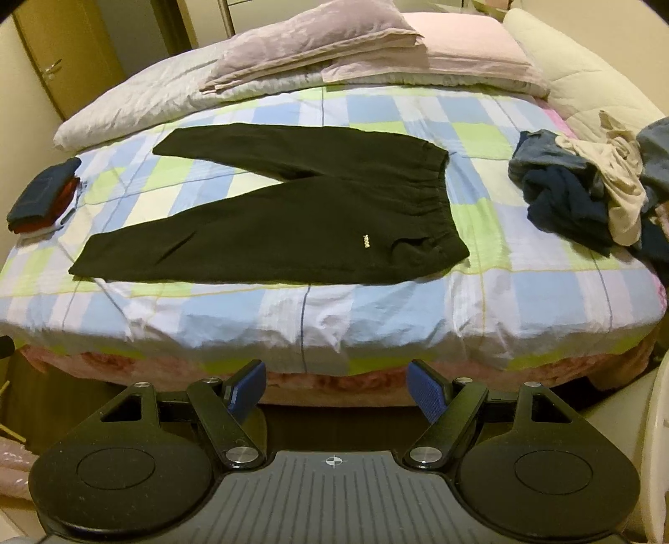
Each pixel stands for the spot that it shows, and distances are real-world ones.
### Pixel (206, 236) is how far from pixel (485, 532)? Use a full sentence.
The 3D distance between pixel (485, 532) and pixel (206, 236) comes to 24.3 inches.

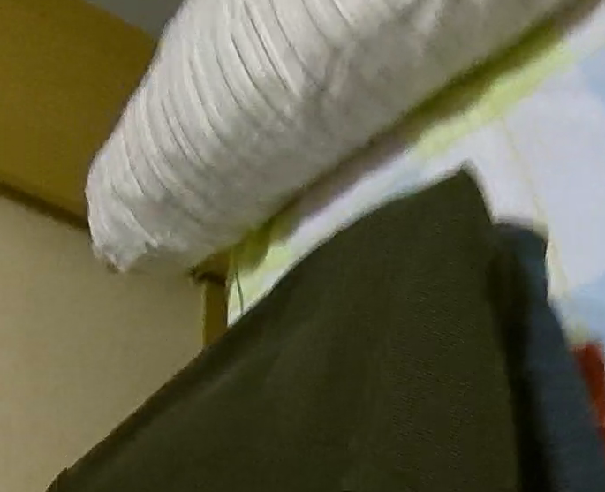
### Pixel (92, 113) is how far from pixel (470, 4)? Use a full sentence.
The 3D distance between pixel (470, 4) and pixel (92, 113) comes to 52.4 inches.

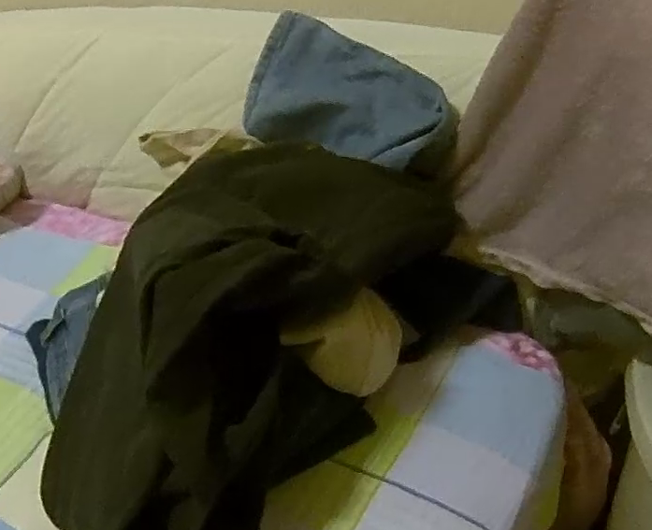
### Pixel (18, 158) is how far from pixel (99, 108)? Use a full sentence.
The 3D distance between pixel (99, 108) and pixel (18, 158) comes to 8.0 inches.

